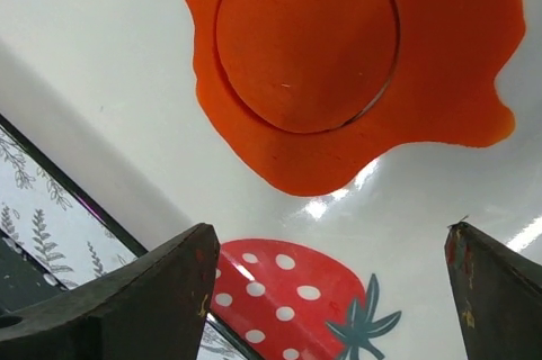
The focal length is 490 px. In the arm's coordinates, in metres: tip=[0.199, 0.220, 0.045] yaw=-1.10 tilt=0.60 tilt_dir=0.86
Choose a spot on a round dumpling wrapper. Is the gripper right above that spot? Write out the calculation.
Round dumpling wrapper: pixel (308, 32)
Spot straight below the gripper: (357, 191)
Error right in the picture ~ -0.017 m
Error up in the picture ~ 0.058 m
Picture right, in the arm's axes = (cos(yaw), sin(yaw)) = (cos(-1.10), sin(-1.10)) = (0.454, -0.891)
Picture up, in the arm's axes = (-sin(yaw), cos(yaw)) = (0.891, 0.454)
Move = error right * picture right + error up * picture up = -0.017 * (0.454, -0.891) + 0.058 * (0.891, 0.454) = (0.044, 0.041) m
Goal = tip + move = (0.199, 0.220) + (0.044, 0.041) = (0.243, 0.261) m
Distance to move = sqrt(0.044**2 + 0.041**2) = 0.060 m
Lined up (within 0.02 m)? 0.060 >= 0.02, so no
